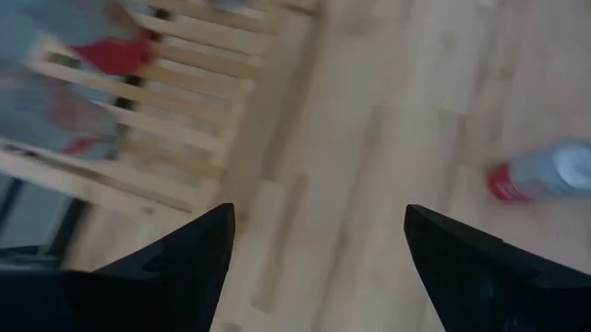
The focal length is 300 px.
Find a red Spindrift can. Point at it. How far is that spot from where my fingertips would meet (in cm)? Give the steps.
Where the fingertips would meet: pixel (325, 221), depth ≈ 11.0 cm
Red Spindrift can: pixel (547, 175), depth ≈ 32.0 cm
Ahead = object depth - fingertip depth = 32.0 - 11.0 = 21.0 cm
Right of the fingertips ≈ 26.0 cm
Down from the fingertips ≈ -1.2 cm
Total distance = sqrt(ahead^2 + right^2 + down^2) = sqrt(21.0^2 + 26.0^2 + (-1.2)^2) = 33.4 cm
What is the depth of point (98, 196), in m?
0.291
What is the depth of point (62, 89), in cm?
23.5
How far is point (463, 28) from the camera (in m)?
0.477
